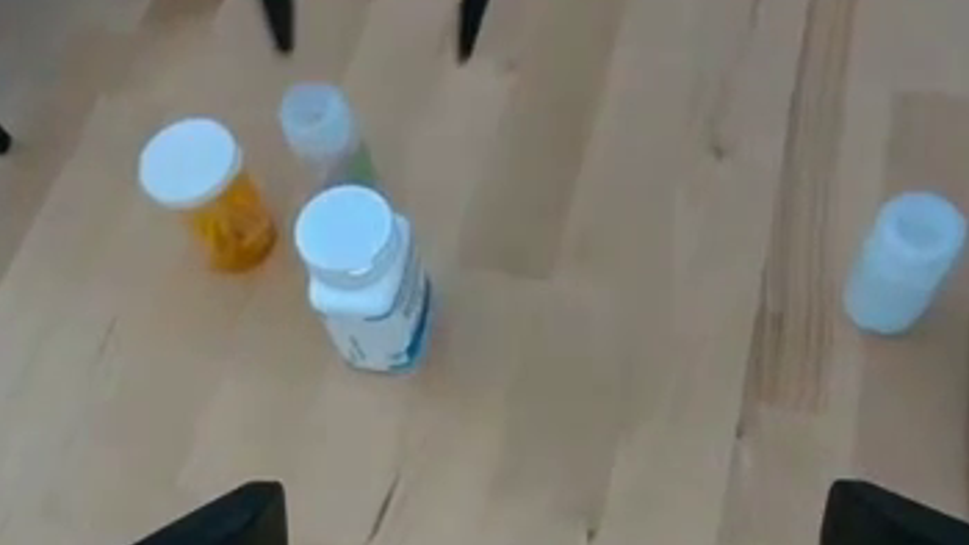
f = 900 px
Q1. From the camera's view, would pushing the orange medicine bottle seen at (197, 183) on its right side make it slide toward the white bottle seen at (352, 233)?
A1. no

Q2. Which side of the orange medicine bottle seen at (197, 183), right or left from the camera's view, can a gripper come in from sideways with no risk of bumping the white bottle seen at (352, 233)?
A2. left

